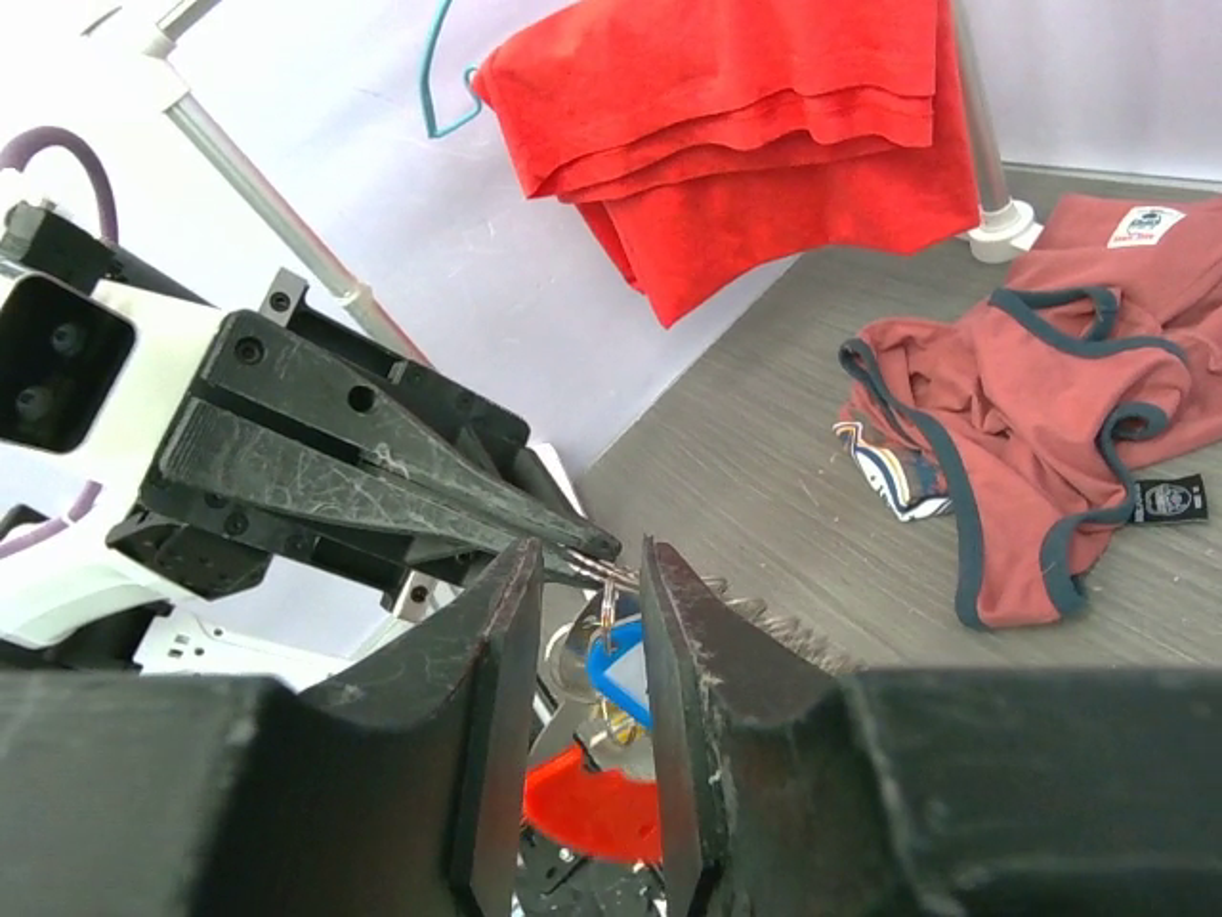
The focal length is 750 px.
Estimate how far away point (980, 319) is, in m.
0.586
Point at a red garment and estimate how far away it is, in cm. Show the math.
Location: (732, 138)
Edges: (527, 193), (954, 63)
Span in the image = sqrt((954 - 527)^2 + (193 - 63)^2) = 446 px
Physical span ≈ 30.9 cm
Depth = focal length * physical span / span in the image = 750 * 30.9 / 446 = 52.0 cm
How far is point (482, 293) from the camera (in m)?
0.775
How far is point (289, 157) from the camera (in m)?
0.644
